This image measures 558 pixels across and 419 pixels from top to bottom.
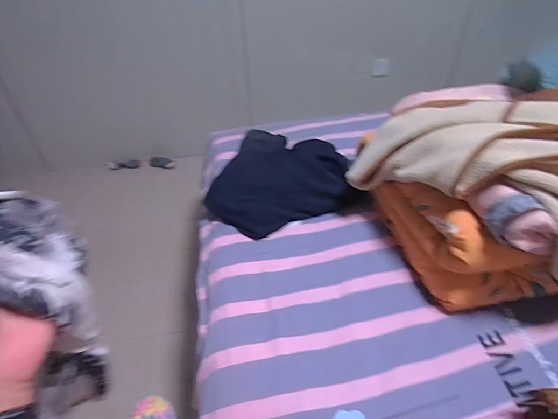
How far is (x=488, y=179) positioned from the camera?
590mm

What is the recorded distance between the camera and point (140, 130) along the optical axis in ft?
5.825

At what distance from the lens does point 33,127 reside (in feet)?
5.300

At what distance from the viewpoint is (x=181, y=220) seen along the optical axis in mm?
1787

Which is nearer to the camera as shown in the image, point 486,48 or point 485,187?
point 485,187

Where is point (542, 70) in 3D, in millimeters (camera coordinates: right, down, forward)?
(542, -285, 711)

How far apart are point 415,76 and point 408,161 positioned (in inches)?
49.15

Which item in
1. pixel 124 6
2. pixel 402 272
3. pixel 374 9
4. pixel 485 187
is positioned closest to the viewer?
pixel 485 187

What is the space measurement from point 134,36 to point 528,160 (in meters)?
1.651

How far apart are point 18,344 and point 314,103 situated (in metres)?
1.970

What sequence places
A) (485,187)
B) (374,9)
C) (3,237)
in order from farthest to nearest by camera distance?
(374,9)
(485,187)
(3,237)

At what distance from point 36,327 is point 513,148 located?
683 mm

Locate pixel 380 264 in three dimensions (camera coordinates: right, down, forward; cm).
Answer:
(21.7, 11.7, 73.4)

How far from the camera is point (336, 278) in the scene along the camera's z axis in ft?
2.445

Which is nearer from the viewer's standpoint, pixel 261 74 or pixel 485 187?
pixel 485 187

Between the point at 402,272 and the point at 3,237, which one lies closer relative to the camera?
the point at 3,237

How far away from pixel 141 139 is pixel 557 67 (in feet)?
5.523

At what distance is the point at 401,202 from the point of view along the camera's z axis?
0.754 metres

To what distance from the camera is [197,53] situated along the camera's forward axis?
1.614 metres

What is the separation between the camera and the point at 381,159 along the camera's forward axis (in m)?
0.760

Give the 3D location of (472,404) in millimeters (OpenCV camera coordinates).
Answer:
(316, 319, 562)

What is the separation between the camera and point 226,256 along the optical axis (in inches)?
31.69

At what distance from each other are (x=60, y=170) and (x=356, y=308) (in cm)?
167.8
